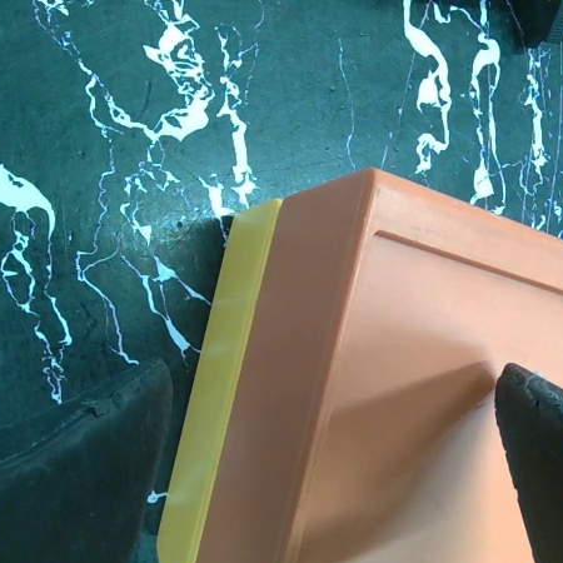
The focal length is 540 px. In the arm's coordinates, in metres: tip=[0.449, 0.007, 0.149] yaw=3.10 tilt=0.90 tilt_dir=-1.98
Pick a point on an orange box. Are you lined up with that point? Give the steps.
Orange box: pixel (355, 507)
Spot straight below the gripper: (332, 369)
Offset right in the image: about 0.000 m
Offset up in the image: about -0.033 m
Image right, in the arm's axes = (cos(yaw), sin(yaw)) = (cos(3.10), sin(3.10)) = (-0.999, 0.042)
Image up, in the arm's axes = (-sin(yaw), cos(yaw)) = (-0.042, -0.999)
Move = offset right * image right + offset up * image up = 0.000 * (-0.999, 0.042) + (-0.033) * (-0.042, -0.999) = (0.001, 0.033) m
Target = tip + move = (0.449, 0.007) + (0.001, 0.033) = (0.450, 0.040) m
Length of the move = sqrt(0.001^2 + 0.033^2) = 0.033 m
Lined up (within 0.02 m)? 0.033 >= 0.02, so no
